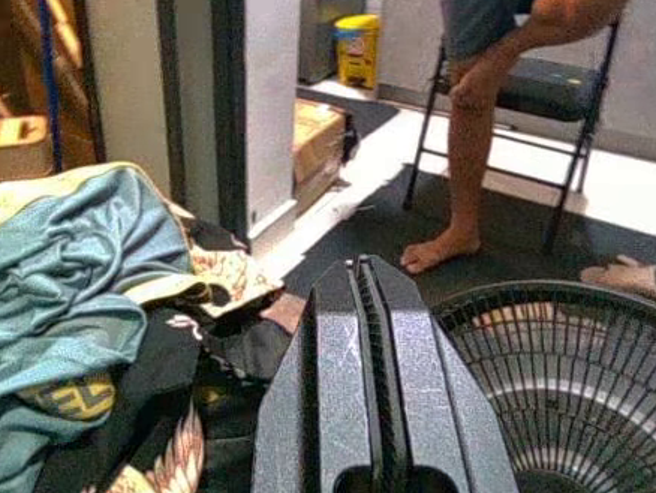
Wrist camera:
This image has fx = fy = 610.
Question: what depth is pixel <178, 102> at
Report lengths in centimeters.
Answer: Roughly 107.7cm

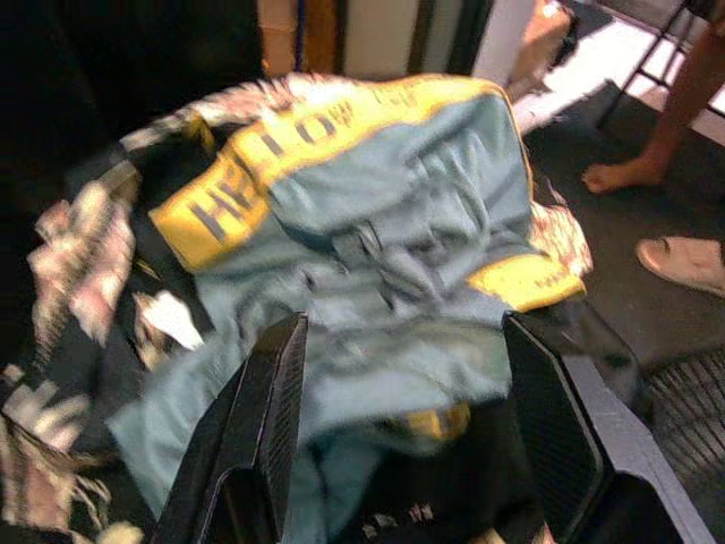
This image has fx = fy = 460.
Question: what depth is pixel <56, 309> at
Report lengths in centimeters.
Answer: Roughly 20.6cm

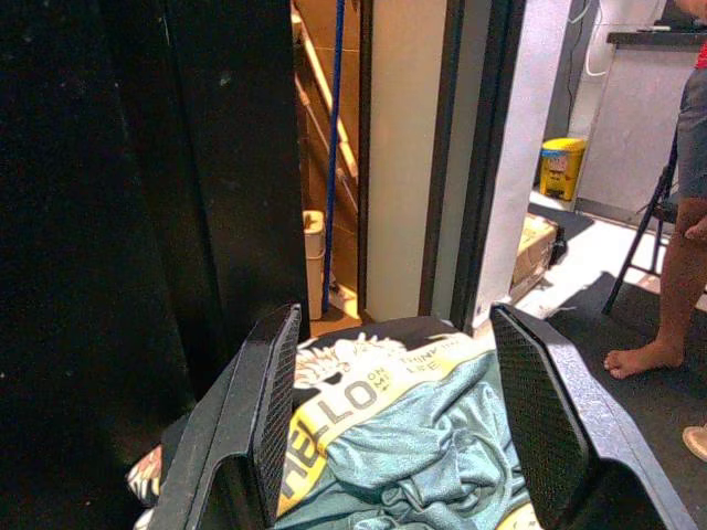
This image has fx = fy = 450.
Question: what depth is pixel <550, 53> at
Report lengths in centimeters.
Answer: Roughly 99.5cm

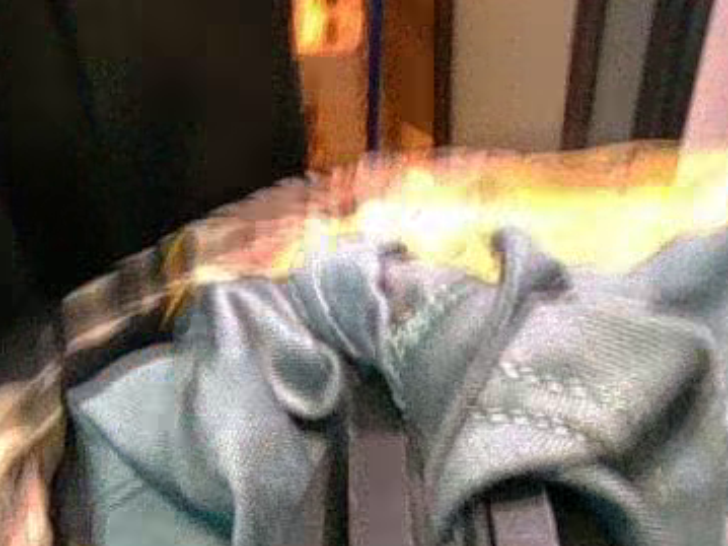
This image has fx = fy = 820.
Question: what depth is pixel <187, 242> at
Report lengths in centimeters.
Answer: Roughly 23.9cm

